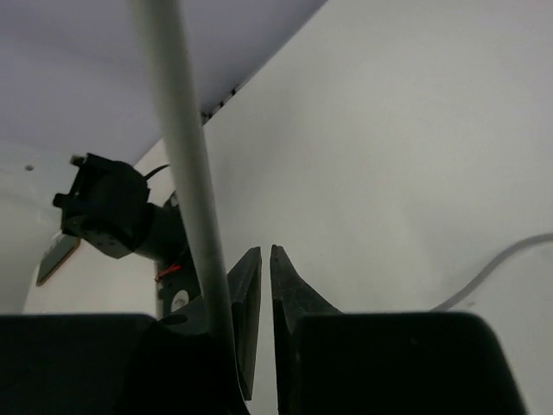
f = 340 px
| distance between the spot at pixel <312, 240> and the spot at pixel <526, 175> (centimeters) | 16.0 |
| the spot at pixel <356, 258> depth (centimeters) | 26.2 |
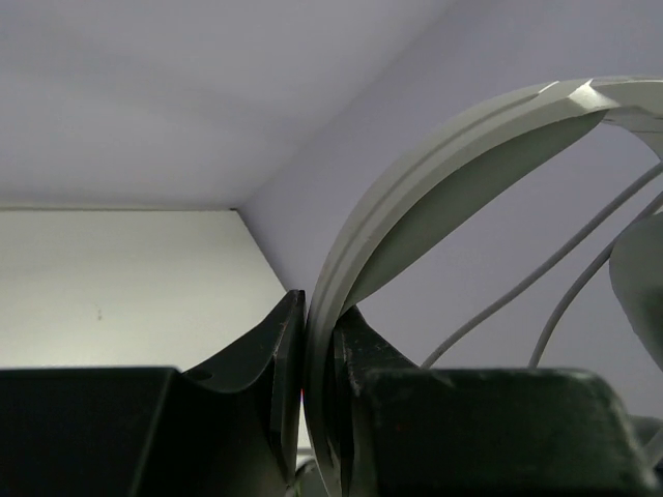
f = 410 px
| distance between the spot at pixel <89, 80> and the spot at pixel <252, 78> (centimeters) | 24.0 |
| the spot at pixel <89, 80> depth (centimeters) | 48.5 |
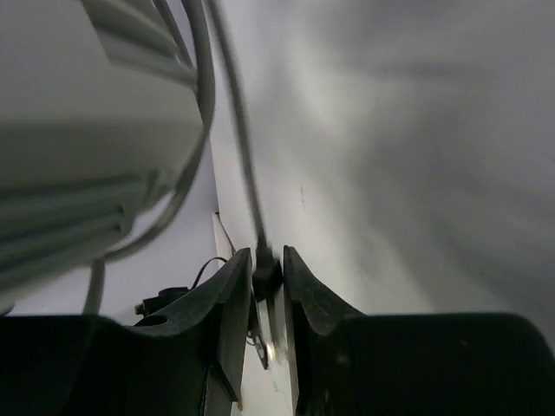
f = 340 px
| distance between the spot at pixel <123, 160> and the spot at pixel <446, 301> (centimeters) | 11.0 |
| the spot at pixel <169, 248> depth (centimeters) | 77.5 |
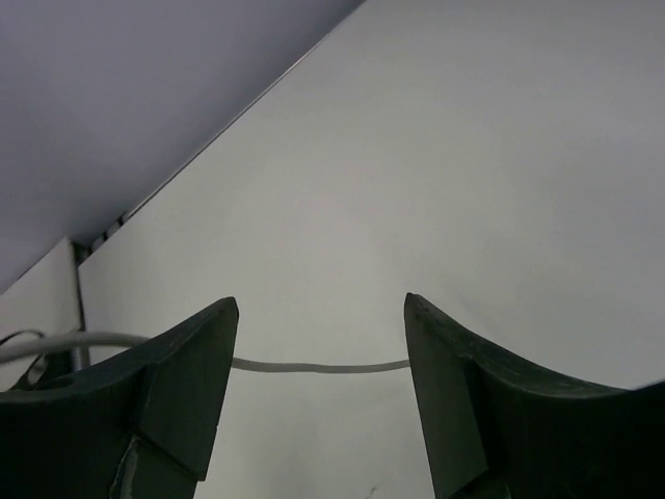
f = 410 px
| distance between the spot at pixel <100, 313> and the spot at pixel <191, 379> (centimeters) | 40.3 |
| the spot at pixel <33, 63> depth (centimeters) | 44.8 |
